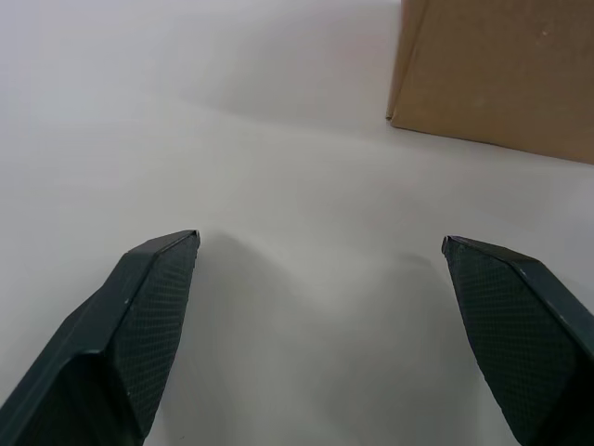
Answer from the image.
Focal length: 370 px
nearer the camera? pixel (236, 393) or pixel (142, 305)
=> pixel (142, 305)
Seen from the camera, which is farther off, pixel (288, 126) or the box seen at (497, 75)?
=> pixel (288, 126)
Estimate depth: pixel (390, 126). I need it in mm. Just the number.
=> 136
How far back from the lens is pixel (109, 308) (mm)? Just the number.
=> 60
